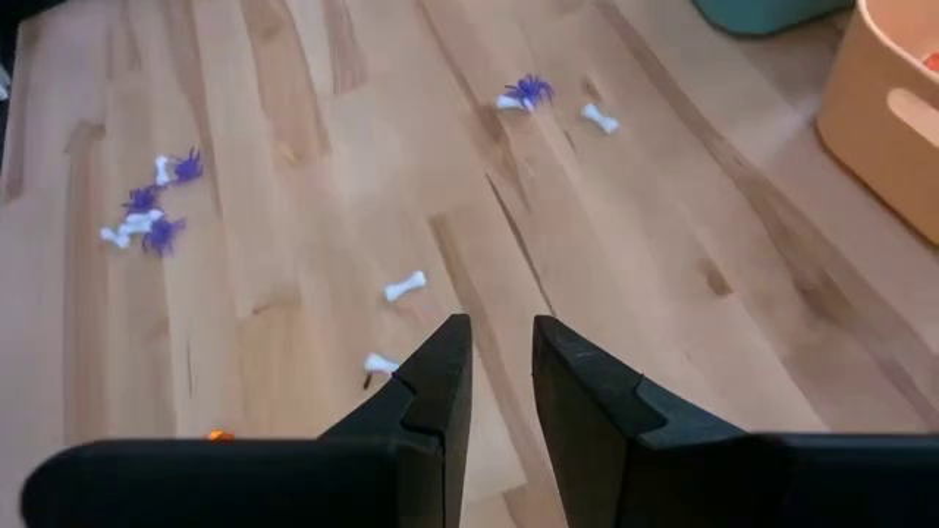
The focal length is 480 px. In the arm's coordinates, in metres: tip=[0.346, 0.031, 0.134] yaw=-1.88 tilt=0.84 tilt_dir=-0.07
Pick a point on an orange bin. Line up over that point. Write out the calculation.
Orange bin: pixel (878, 115)
Where the gripper would land: (560, 421)
Error right in the picture ≈ 0.152 m
Error up in the picture ≈ 0.119 m
Picture right, in the arm's axes = (cos(yaw), sin(yaw)) = (cos(-1.88), sin(-1.88)) = (-0.304, -0.953)
Picture up, in the arm's axes = (-sin(yaw), cos(yaw)) = (0.953, -0.304)
Move = error right × picture right + error up × picture up = 0.152 × (-0.304, -0.953) + 0.119 × (0.953, -0.304) = (0.067, -0.181) m
New position = tip + move = (0.346, 0.031) + (0.067, -0.181) = (0.413, -0.150) m
Length of the move = √(0.067² + (-0.181)²) = 0.193 m
Lined up already (within 0.02 m)? 0.193 ≥ 0.02, so no
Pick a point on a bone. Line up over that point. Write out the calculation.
Bone: pixel (592, 112)
Where the gripper would land: (560, 421)
Error right in the picture ≈ 0.034 m
Error up in the picture ≈ 0.182 m
Picture right, in the arm's axes = (cos(yaw), sin(yaw)) = (cos(-1.88), sin(-1.88)) = (-0.304, -0.953)
Picture up, in the arm's axes = (-sin(yaw), cos(yaw)) = (0.953, -0.304)
Move = error right × picture right + error up × picture up = 0.034 × (-0.304, -0.953) + 0.182 × (0.953, -0.304) = (0.163, -0.088) m
New position = tip + move = (0.346, 0.031) + (0.163, -0.088) = (0.509, -0.057) m
Length of the move = √(0.163² + (-0.088)²) = 0.185 m
Lined up already (within 0.02 m)? 0.185 ≥ 0.02, so no
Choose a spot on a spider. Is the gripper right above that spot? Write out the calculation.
Spider: pixel (533, 87)
Where the gripper would land: (560, 421)
Error right in the picture ≈ -0.001 m
Error up in the picture ≈ 0.210 m
Picture right, in the arm's axes = (cos(yaw), sin(yaw)) = (cos(-1.88), sin(-1.88)) = (-0.304, -0.953)
Picture up, in the arm's axes = (-sin(yaw), cos(yaw)) = (0.953, -0.304)
Move = error right × picture right + error up × picture up = -0.001 × (-0.304, -0.953) + 0.210 × (0.953, -0.304) = (0.200, -0.063) m
New position = tip + move = (0.346, 0.031) + (0.200, -0.063) = (0.546, -0.032) m
Length of the move = √(0.200² + (-0.063)²) = 0.210 m
Lined up (within 0.02 m)? 0.210 ≥ 0.02, so no
